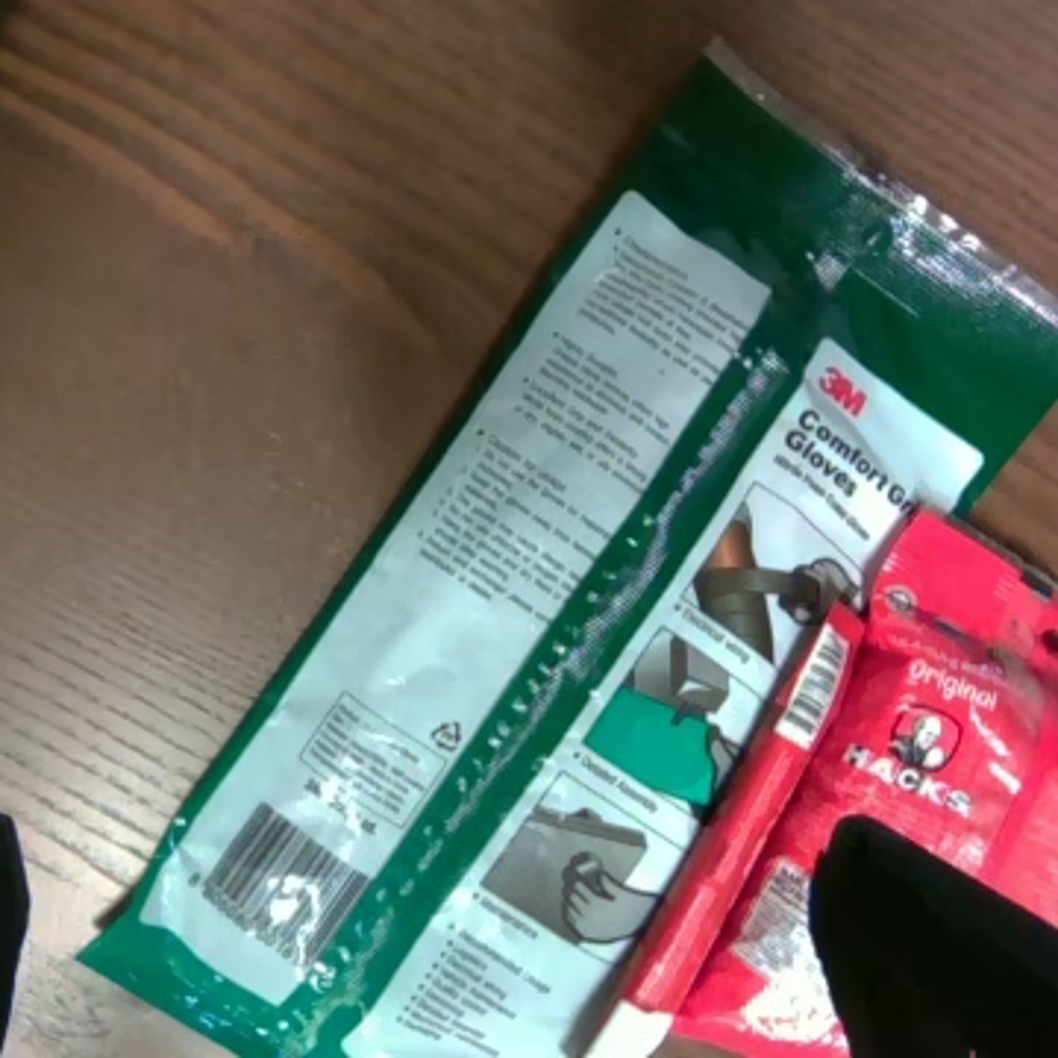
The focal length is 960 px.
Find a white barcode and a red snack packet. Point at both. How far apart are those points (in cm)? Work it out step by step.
White barcode: pixel (283, 886), depth ≈ 25.9 cm
Red snack packet: pixel (1009, 739), depth ≈ 24.8 cm
Offset in the image plane ≈ 19.6 cm
Depth offset = 25.9 - 24.8 = 1.1 cm
Straight-line distance = √(offset in the image plane² + depth offset²) = √(19.6² + 1.1²) = 19.6 cm
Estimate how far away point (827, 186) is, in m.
0.266
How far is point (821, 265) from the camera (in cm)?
26.5
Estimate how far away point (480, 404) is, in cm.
26.1
